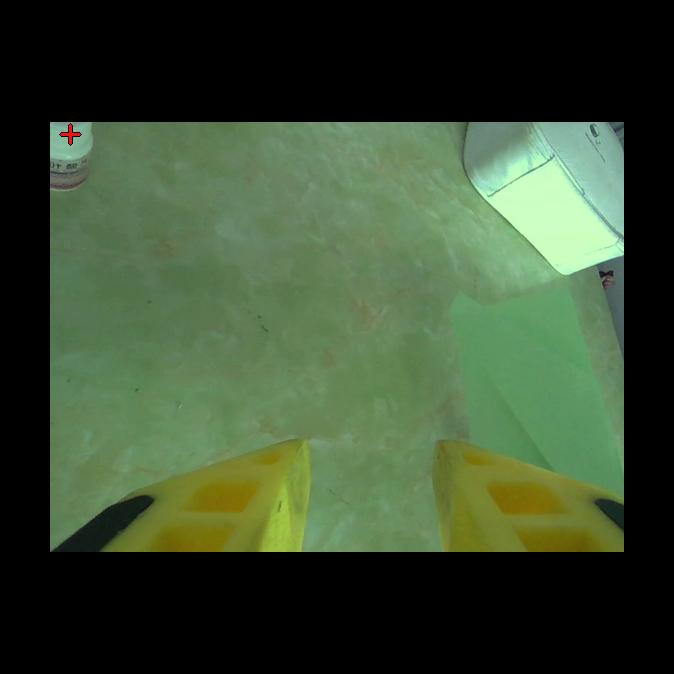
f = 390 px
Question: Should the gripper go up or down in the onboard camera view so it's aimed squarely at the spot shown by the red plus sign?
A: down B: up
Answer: B

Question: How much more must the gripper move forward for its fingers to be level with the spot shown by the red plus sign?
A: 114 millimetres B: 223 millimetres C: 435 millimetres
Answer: A

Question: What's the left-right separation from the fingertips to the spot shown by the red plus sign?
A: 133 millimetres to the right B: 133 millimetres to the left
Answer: B

